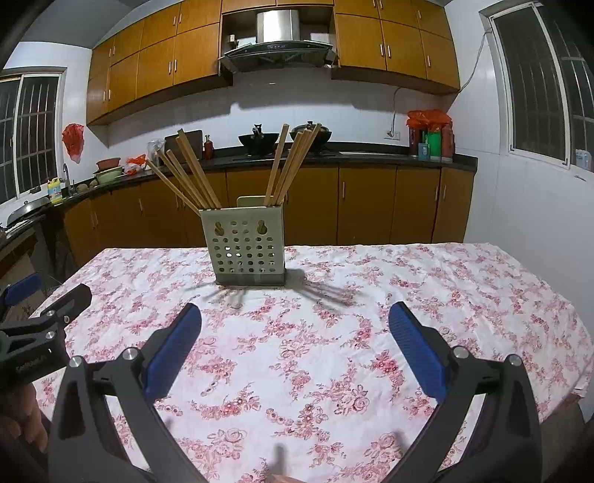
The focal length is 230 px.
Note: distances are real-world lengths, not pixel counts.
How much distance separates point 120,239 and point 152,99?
1339 millimetres

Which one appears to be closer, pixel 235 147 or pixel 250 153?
pixel 250 153

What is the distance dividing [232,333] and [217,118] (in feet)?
6.752

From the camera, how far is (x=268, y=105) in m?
1.749

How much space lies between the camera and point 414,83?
4.714 feet

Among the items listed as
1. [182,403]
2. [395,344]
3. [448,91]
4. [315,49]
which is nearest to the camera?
[182,403]

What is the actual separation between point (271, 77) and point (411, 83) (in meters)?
1.254

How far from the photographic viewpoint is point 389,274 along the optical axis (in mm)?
414

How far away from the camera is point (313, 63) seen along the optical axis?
1.505 m

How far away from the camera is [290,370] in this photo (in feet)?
0.770

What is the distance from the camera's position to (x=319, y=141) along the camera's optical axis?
1.561 metres

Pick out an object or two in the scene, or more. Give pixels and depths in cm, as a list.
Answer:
- table [483, 297]: 30.8 cm

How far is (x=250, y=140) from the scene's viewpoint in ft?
5.009

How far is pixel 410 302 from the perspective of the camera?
332mm

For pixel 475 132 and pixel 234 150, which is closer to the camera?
pixel 475 132

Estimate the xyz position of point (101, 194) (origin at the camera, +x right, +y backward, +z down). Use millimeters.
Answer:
(-1627, -1370, -398)

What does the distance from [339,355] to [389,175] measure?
145.4cm

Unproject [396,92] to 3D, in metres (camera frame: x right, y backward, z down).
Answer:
(0.945, -1.644, -1.398)
